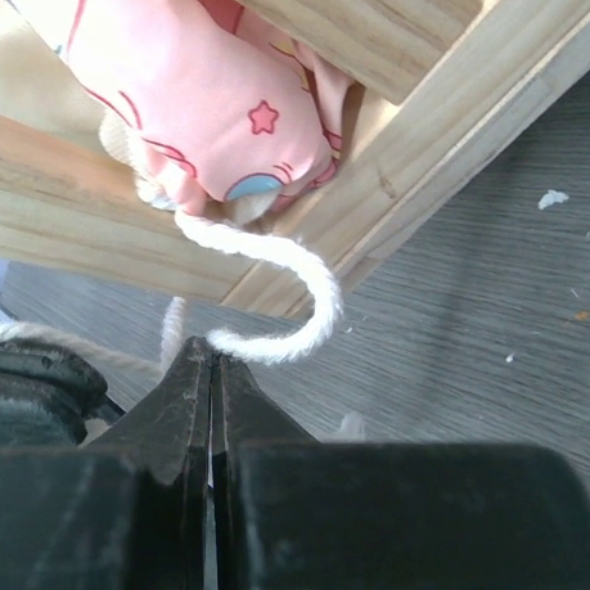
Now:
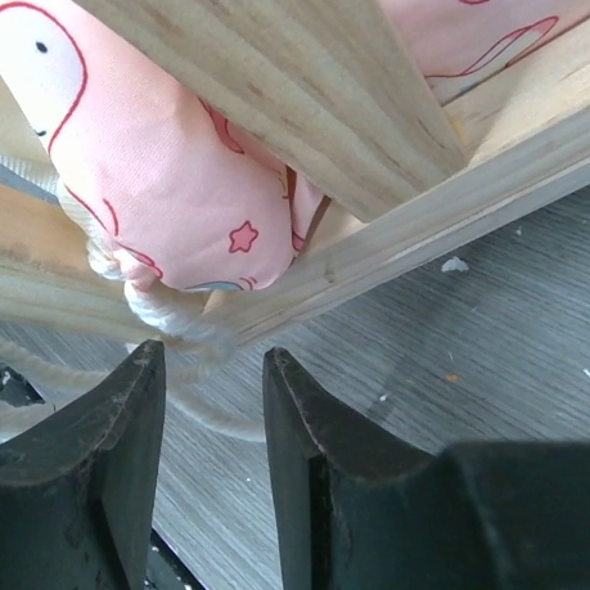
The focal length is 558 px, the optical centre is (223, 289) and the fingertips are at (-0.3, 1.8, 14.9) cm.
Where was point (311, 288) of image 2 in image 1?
[373, 209]
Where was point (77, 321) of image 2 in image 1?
[147, 274]
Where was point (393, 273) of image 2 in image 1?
[458, 179]
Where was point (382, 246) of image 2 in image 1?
[430, 136]
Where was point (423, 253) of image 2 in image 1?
[482, 145]
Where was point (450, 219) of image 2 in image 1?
[495, 88]
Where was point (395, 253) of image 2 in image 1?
[450, 147]
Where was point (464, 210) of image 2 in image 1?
[506, 73]
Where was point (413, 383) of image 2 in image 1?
[539, 334]
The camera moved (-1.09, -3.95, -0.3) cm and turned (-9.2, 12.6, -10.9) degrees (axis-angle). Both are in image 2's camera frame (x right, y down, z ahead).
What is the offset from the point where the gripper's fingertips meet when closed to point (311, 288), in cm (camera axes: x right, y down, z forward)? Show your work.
Match in image 1: (373, 209)
Lens distortion: small
Corrected for the turn = (373, 209) rotated by (9.2, -12.6, 10.9) degrees = (271, 138)
Shift in y = 138 - 288 = -150 px
Pixels from centre = 138 - 289 = -151 px
Depth = (focal length * move down - pixels from centre * move ahead) / shift = (558 * (-3.95) - (-151) * (-0.3)) / (-150) = (-2204.1 - 45.3) / (-150) = -2249.4 / (-150) = 15.0 cm
Right of the camera = (x - centre x) * depth / focal length = (311 - 223) * 15.0 / 558 = 2.4 cm
Down from the camera = (y - centre y) * depth / focal length = (288 - 289) * 15.0 / 558 = 0.0 cm
Offset = (right, down, depth) - fingertips = (2.4, 0.0, 15.0) - (-0.3, 1.8, 14.9) = (2.7, -1.8, 0.1) cm
Between the fingers? maybe
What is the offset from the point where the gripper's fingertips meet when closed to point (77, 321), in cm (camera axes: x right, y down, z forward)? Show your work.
Match in image 1: (147, 274)
Lens distortion: small
Corrected for the turn = (147, 274) rotated by (9.2, -12.6, 10.9) degrees = (27, 152)
Shift in y = 152 - 321 = -169 px
Pixels from centre = 152 - 289 = -137 px
Depth = (focal length * move down - pixels from centre * move ahead) / shift = (558 * (-3.95) - (-137) * (-0.3)) / (-169) = (-2204.1 - 41.1) / (-169) = -2245.2 / (-169) = 13.3 cm
Right of the camera = (x - centre x) * depth / focal length = (77 - 223) * 13.3 / 558 = -3.5 cm
Down from the camera = (y - centre y) * depth / focal length = (321 - 289) * 13.3 / 558 = 0.8 cm
Offset = (right, down, depth) - fingertips = (-3.5, 0.8, 13.3) - (-0.3, 1.8, 14.9) = (-3.2, -1.0, -1.6) cm
Between the fingers? no
